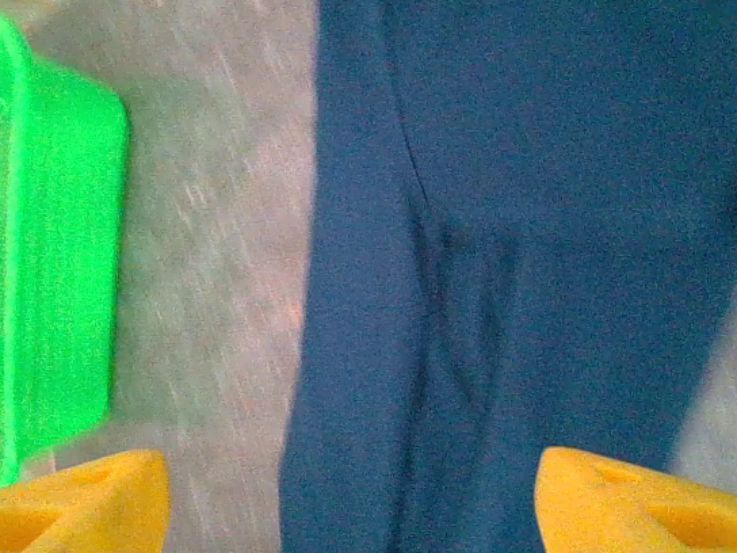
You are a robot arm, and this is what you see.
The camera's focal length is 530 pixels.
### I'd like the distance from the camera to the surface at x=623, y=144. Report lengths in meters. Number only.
0.218

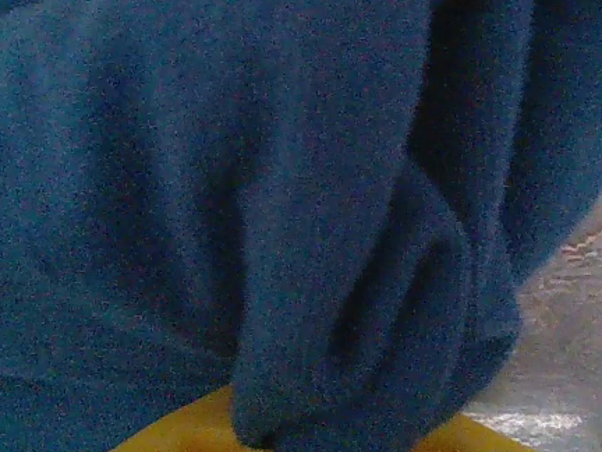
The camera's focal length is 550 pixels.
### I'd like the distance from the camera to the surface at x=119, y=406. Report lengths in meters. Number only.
0.104

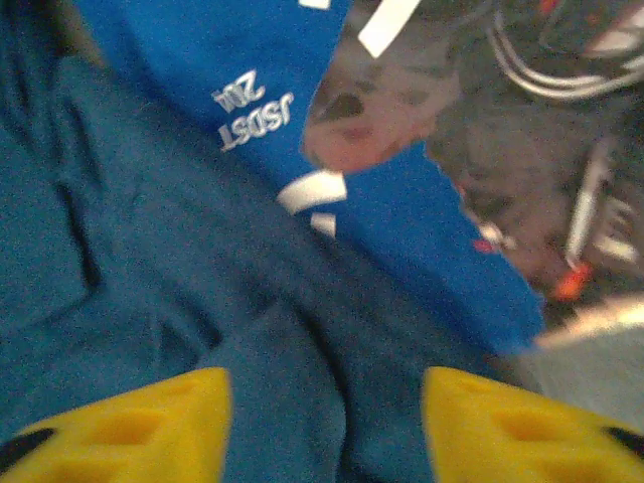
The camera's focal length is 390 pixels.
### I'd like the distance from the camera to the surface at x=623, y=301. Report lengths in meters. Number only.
0.091

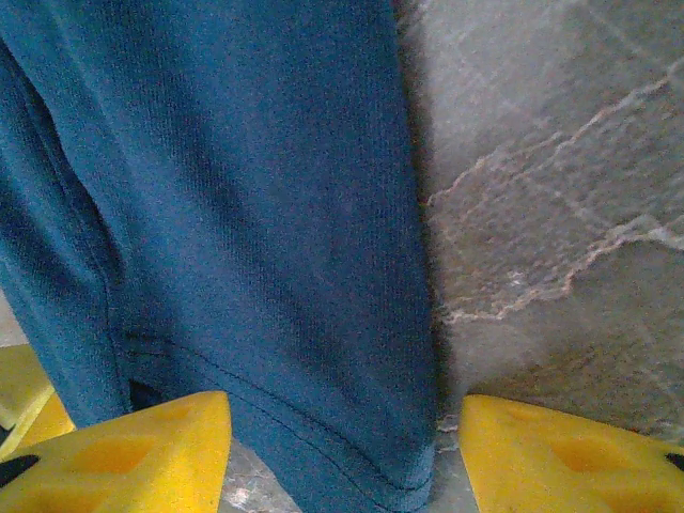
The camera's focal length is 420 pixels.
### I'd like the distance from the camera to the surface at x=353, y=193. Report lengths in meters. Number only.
0.081

